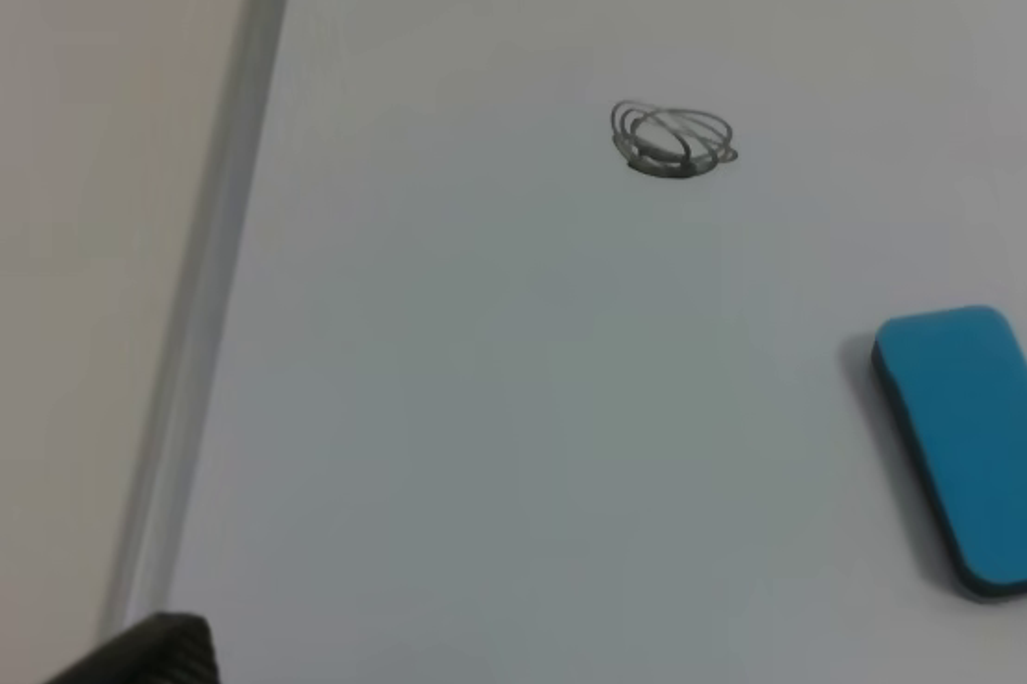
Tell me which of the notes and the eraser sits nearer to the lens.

the eraser

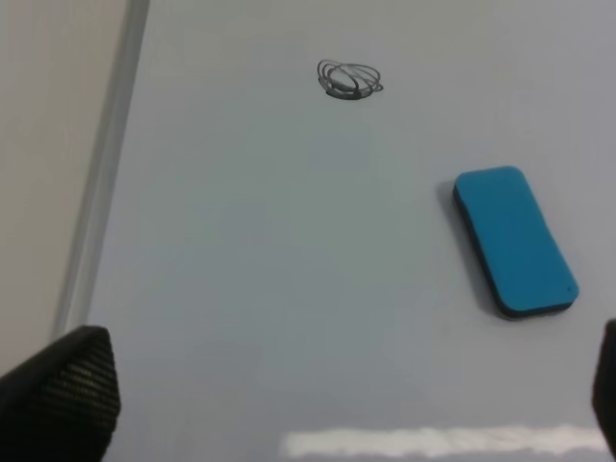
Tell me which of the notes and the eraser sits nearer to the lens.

the eraser

